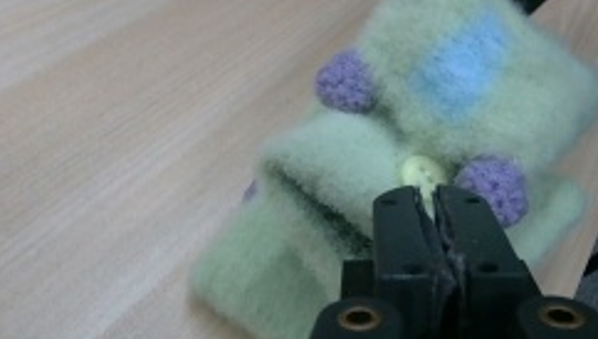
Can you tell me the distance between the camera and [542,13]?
28.0 centimetres

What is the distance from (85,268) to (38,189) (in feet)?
0.096

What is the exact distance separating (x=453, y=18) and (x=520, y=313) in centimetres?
9.6

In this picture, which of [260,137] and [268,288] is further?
[260,137]

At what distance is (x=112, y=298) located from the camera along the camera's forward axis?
0.498 feet

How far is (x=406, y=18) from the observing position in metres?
0.144

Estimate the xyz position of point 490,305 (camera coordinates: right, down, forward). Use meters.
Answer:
(0.027, 0.019, 0.071)

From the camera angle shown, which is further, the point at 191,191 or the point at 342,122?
the point at 191,191

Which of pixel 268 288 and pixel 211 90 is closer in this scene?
pixel 268 288

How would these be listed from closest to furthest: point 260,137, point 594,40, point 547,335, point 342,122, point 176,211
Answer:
point 547,335, point 342,122, point 176,211, point 260,137, point 594,40

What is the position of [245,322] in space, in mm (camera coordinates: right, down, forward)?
(-14, 42, 150)

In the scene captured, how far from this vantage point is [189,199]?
174 mm

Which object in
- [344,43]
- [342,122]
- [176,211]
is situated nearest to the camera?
[342,122]

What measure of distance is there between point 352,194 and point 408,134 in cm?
2.5

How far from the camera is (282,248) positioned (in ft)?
0.503

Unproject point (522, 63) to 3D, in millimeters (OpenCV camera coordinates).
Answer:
(61, -29, 139)

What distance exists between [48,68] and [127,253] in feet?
0.243

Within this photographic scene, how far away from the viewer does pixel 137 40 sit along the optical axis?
0.208 m

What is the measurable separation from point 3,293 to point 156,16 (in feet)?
0.381

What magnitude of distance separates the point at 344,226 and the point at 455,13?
0.064 meters

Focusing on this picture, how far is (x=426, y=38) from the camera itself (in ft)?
0.463

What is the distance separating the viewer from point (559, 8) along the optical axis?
0.288 meters

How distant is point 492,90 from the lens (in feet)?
0.450
